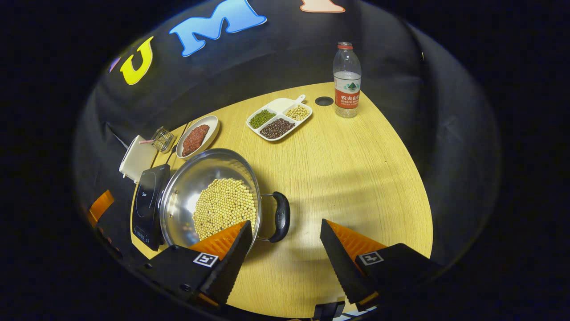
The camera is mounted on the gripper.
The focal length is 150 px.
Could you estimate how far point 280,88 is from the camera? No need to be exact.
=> It's roughly 0.50 m from the lens.
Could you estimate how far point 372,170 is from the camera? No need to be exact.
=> It's roughly 0.23 m from the lens.
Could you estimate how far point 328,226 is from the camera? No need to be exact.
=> It's roughly 0.13 m from the lens.
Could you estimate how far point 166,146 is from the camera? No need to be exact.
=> It's roughly 0.49 m from the lens.
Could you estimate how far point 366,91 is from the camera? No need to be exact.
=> It's roughly 0.44 m from the lens.
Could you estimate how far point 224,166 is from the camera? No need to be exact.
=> It's roughly 0.30 m from the lens.
